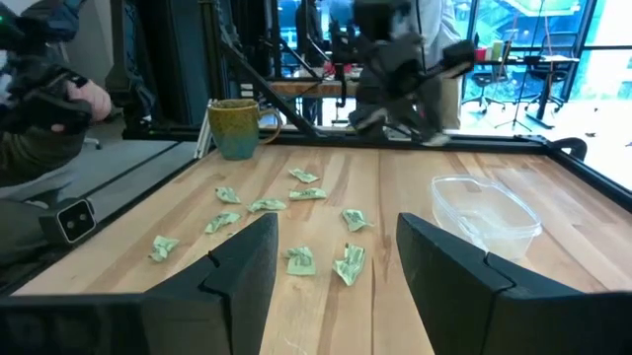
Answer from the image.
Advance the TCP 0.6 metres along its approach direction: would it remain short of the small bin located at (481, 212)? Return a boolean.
false

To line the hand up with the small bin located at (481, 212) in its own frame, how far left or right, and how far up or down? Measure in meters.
0.223 right, then 0.151 down

